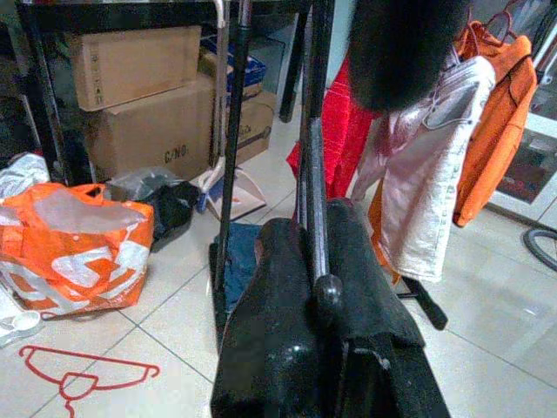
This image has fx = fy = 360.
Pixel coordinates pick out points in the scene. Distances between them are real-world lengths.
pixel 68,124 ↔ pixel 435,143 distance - 93.5 cm
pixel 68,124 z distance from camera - 96.8 cm
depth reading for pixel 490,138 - 69.6 cm
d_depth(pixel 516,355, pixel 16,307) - 18.7 cm
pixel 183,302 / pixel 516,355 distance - 102.8 cm
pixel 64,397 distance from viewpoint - 79.4 cm
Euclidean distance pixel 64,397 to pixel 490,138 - 106.7 cm
